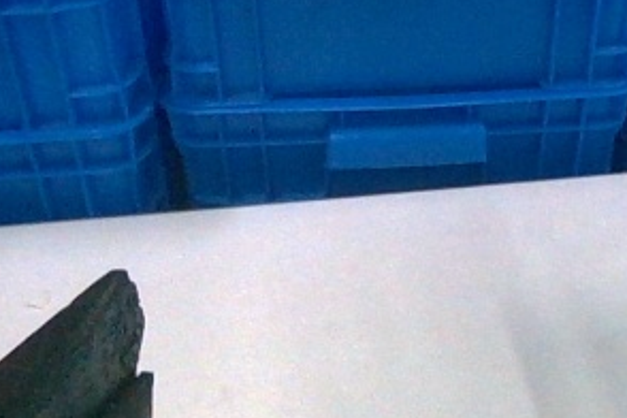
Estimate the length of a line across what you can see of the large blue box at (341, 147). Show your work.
Real size ≈ 29.0 cm
Opposite edges: (184, 156), (614, 133)
Apparent size = √((614 − 184)² + (156 − 133)²) = 431 px
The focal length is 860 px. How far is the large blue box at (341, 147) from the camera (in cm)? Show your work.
Distance from the camera = focal length × real size / apparent size = 860 × 29.0 / 431 = 57.9 cm
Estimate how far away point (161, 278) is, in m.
0.48
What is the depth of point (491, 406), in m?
0.41
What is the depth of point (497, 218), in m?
0.53
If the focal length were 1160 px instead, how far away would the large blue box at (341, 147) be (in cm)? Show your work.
Distance from the camera = focal length × real size / apparent size = 1160 × 29.0 / 431 = 78.1 cm
